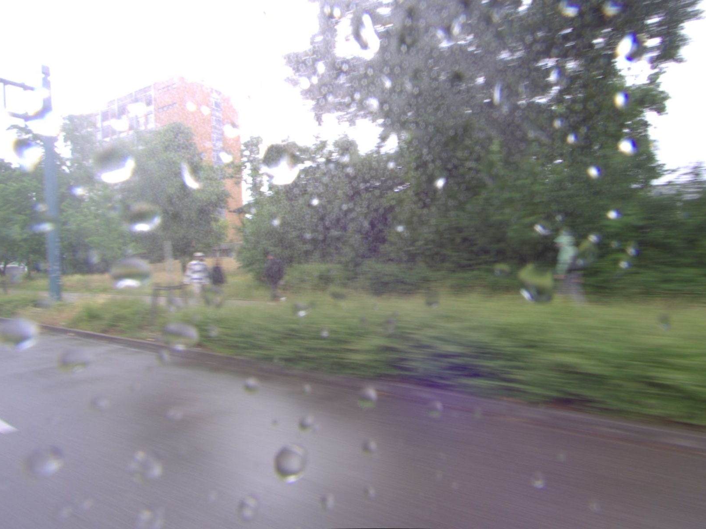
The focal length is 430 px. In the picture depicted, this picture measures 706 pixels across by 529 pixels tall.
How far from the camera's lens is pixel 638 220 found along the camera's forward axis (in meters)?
9.05

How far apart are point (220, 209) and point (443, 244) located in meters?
27.1

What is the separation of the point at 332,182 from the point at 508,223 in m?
17.7

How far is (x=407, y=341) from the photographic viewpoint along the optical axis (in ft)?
17.8

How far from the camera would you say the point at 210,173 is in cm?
959

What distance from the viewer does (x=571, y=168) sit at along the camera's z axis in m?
10.0

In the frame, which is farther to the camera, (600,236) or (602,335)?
(600,236)

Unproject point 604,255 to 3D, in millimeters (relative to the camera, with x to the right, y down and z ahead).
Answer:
(6281, -230, 10456)

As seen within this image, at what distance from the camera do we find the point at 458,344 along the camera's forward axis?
499cm

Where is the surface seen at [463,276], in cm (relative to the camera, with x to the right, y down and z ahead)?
(299, 30, 1158)

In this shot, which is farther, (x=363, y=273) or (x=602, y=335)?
(x=363, y=273)

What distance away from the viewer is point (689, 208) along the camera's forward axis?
9.21 metres

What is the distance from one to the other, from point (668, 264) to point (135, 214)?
12.0 m

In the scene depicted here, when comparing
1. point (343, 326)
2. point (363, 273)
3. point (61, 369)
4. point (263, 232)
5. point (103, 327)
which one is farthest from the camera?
point (263, 232)

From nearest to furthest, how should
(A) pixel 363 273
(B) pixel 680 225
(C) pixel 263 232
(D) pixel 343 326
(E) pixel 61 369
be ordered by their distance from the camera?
1. (D) pixel 343 326
2. (E) pixel 61 369
3. (B) pixel 680 225
4. (A) pixel 363 273
5. (C) pixel 263 232

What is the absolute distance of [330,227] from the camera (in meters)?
23.1

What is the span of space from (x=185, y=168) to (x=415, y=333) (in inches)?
306

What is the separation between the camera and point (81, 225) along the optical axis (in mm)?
37150

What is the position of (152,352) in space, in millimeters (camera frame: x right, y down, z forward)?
(-3776, 1604, 8397)

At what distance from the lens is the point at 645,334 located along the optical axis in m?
4.22

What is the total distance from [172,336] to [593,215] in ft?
31.7

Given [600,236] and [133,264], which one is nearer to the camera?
[600,236]

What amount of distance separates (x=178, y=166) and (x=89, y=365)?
449cm
